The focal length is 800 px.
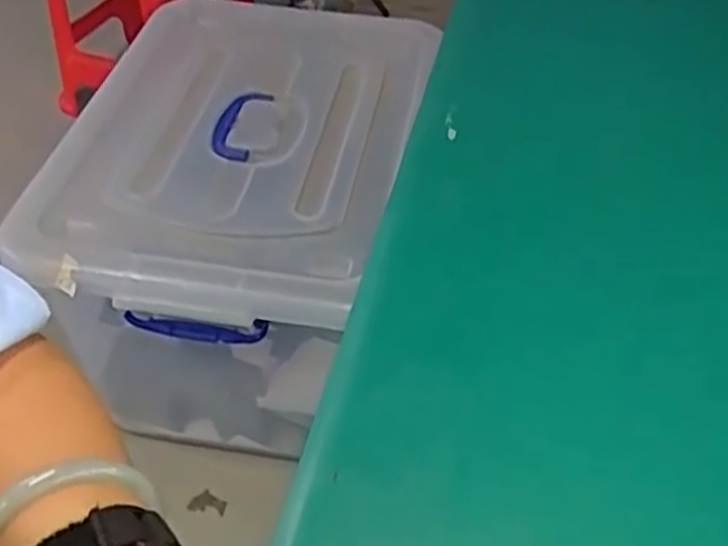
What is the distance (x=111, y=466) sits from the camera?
0.290 m

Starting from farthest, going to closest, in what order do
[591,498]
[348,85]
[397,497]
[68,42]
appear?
[68,42]
[348,85]
[397,497]
[591,498]

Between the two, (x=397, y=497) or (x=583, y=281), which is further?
(x=397, y=497)

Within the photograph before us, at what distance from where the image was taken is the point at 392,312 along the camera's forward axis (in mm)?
1023

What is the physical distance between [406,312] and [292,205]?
194 millimetres

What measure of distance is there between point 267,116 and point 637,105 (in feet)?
1.850

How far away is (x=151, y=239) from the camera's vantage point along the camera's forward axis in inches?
37.45

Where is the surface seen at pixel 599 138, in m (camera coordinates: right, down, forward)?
(0.235, -0.134, 0.794)

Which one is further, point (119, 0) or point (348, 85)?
point (119, 0)

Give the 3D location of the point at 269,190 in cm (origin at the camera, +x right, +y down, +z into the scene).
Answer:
(-11.9, -10.5, 101.3)

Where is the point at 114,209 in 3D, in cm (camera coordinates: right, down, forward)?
(-30.4, -7.8, 98.5)

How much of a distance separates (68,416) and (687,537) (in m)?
0.657

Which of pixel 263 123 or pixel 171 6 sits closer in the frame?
pixel 263 123

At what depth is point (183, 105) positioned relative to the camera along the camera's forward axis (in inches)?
46.89

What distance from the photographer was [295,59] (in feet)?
4.121

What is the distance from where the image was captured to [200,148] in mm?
1083

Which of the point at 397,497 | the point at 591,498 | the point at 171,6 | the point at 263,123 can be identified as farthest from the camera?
the point at 171,6

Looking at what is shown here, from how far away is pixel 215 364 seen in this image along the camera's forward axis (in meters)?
1.103

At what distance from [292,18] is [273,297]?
59.8 cm

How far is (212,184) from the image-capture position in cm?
104.2

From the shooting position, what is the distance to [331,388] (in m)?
1.091

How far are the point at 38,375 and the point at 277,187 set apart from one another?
719 millimetres

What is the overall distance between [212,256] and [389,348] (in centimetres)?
24.7
